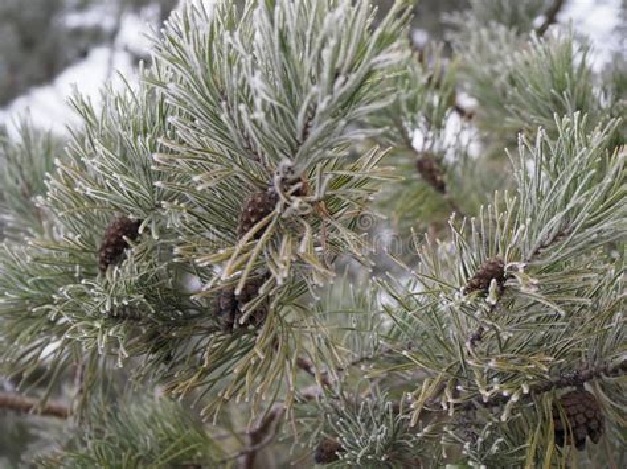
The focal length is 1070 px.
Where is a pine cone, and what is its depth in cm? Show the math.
Position in the image: (578, 419)
Endpoints: (576, 447), (582, 390)
Apparent size = √((582 − 576)² + (447 − 390)²) = 57 px
Physical size ≈ 4.2 cm
Depth = focal length × physical size ÷ apparent size = 1070 × 4.2 ÷ 57 = 78.8 cm
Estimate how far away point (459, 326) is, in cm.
77.5
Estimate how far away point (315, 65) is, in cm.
68.6
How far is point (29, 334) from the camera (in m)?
0.889
